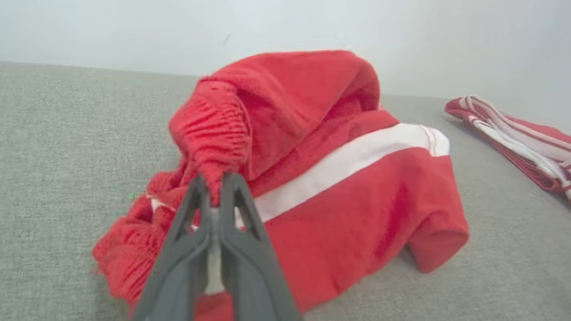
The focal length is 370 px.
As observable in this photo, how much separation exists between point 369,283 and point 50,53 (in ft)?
1.621

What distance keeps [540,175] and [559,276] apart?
152 mm

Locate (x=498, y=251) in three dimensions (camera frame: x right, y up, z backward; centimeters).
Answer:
(15.4, -6.8, -29.9)

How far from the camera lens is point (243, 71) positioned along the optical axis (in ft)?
0.492

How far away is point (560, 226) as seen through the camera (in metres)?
0.370

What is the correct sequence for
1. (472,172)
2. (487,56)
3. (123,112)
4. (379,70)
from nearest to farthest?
(123,112), (472,172), (379,70), (487,56)

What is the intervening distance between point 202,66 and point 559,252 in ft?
1.576

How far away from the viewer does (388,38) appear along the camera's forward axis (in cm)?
70.6

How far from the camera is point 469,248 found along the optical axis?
288mm

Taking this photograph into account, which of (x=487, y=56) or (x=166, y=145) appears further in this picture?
(x=487, y=56)

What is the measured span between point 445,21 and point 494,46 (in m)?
0.165

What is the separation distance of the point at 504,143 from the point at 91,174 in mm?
439

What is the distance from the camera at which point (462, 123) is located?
512 millimetres

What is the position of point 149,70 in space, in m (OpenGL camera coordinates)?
(-0.206, 0.139, -0.541)

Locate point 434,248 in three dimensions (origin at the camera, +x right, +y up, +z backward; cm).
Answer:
(8.8, -5.4, -23.9)

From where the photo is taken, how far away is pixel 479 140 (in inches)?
18.85

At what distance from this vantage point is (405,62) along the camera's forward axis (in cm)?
75.6

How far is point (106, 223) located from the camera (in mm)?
185

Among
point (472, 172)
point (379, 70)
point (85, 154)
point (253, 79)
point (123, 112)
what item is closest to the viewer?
point (253, 79)

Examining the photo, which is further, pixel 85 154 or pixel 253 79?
pixel 85 154

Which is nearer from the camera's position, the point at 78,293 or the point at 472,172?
the point at 78,293

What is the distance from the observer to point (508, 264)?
292mm

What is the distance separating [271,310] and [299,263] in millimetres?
139
